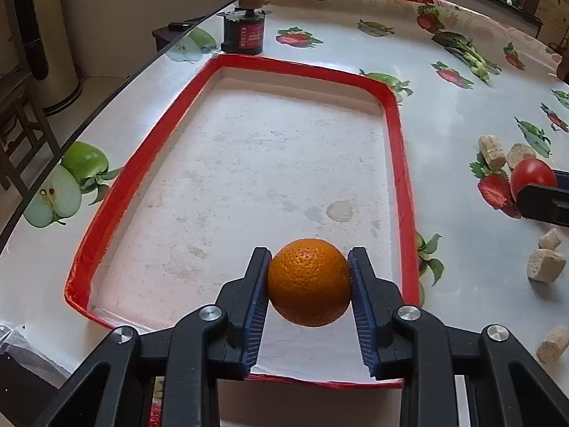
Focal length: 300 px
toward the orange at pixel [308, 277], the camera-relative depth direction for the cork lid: closer
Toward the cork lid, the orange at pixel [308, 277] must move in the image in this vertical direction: up.
